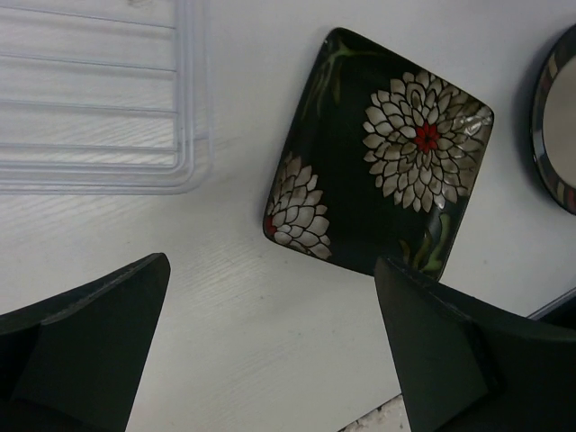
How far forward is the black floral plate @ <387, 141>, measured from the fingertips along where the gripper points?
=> 183 millimeters in the pointing direction.
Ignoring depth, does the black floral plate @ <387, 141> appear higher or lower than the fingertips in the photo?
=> The black floral plate @ <387, 141> is higher in the photo.
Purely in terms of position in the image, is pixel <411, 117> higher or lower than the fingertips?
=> In the image, pixel <411, 117> appears higher than the fingertips.
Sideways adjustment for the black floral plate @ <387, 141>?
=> Roughly 100 millimeters right for the black floral plate @ <387, 141>.
